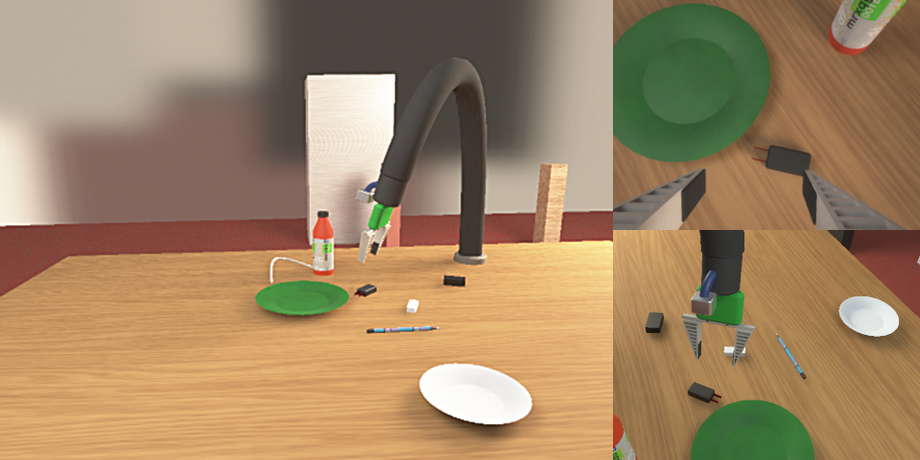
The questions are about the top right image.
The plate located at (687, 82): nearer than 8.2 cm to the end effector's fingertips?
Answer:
no
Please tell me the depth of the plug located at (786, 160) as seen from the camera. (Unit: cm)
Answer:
20.0
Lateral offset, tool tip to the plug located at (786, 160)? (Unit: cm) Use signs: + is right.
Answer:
2.8
